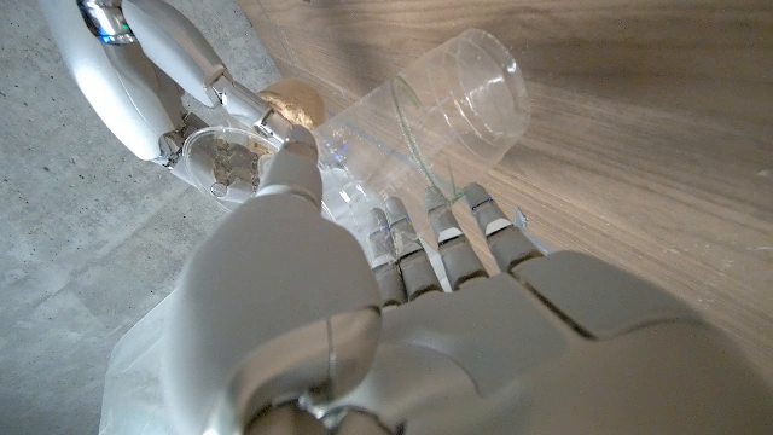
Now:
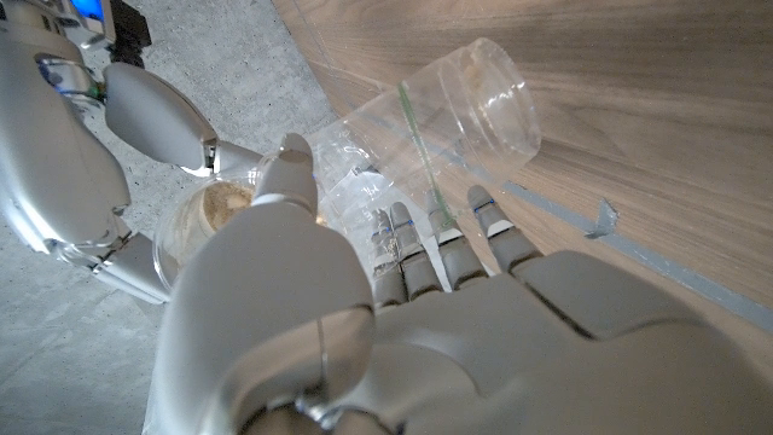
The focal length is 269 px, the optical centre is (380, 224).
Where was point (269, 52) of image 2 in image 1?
[230, 43]
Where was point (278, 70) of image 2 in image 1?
[239, 62]
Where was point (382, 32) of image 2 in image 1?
[344, 48]
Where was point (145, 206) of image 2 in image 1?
[91, 200]
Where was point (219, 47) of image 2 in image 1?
hidden
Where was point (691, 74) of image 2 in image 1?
[556, 129]
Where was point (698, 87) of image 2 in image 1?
[560, 138]
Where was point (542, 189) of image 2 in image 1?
hidden
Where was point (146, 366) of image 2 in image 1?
[97, 370]
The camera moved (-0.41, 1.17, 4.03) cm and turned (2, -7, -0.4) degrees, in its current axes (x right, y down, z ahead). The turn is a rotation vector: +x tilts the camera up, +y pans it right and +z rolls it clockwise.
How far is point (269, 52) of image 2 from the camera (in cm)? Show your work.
In image 1: (230, 43)
Lens distortion: small, but non-square pixels can throw off triangulation
Depth by eye ≈ 73.7 cm
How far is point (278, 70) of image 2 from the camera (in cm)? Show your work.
In image 1: (239, 62)
Lens distortion: small, but non-square pixels can throw off triangulation
Depth by eye ≈ 76.5 cm
